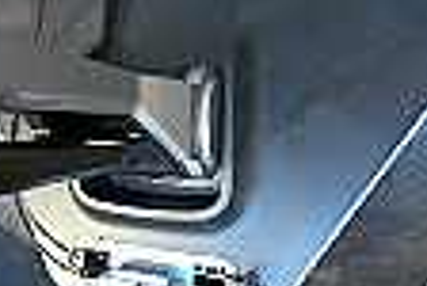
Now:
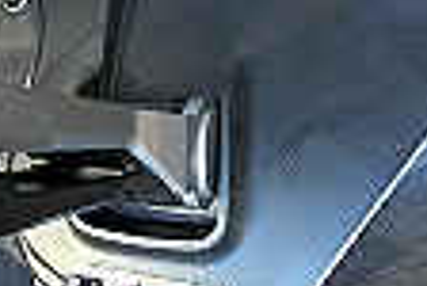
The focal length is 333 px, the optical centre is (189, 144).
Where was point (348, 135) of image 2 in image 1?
[353, 102]
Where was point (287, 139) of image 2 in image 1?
[291, 108]
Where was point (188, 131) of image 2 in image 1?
[192, 100]
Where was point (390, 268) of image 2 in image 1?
[392, 238]
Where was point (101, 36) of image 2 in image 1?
[100, 9]
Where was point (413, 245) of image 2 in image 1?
[416, 215]
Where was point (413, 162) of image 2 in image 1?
[418, 127]
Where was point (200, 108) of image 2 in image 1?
[203, 77]
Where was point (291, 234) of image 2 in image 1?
[295, 202]
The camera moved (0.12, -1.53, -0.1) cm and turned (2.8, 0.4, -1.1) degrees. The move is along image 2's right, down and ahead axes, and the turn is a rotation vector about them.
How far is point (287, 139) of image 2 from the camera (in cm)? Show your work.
Same point in image 1: (291, 108)
Lens distortion: small
With the camera's turn undone = (291, 108) rotated by (-2.8, -0.4, 1.1) degrees = (289, 126)
Shift in y = 126 − 139 = -13 px
Pixels from centre = 126 − 144 = -18 px
Depth = (focal length × move down − pixels from centre × move ahead) / shift = (333 × (-1.53) − (-18) × (-0.1)) / (-13) = (-509.49 − 1.8) / (-13) = -511.29 / (-13) = 39.3 cm
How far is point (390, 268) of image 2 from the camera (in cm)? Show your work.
Same point in image 1: (392, 238)
Lens distortion: small
With the camera's turn undone = (392, 238) rotated by (-2.8, -0.4, 1.1) degrees = (390, 259)
Shift in y = 259 − 268 = -9 px, too small to triangulate
Estimated depth ≈ 61.8 cm
